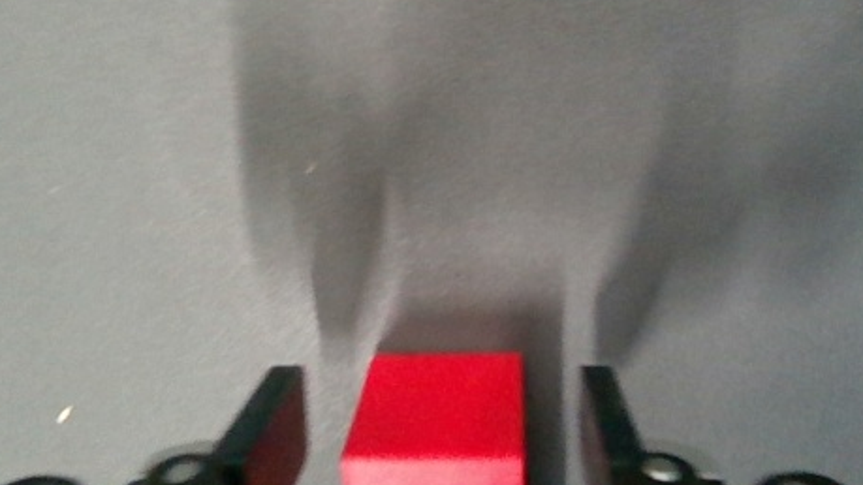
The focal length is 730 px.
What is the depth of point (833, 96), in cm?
14.2
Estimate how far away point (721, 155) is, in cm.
14.7
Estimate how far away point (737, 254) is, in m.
0.153
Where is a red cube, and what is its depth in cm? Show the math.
Location: (437, 452)
Edge pixels: (343, 475), (525, 475)
Apparent span = 525 - 343 = 182 px
Actual span ≈ 3.4 cm
Depth = focal length × actual span / apparent span = 730 × 3.4 / 182 = 13.6 cm
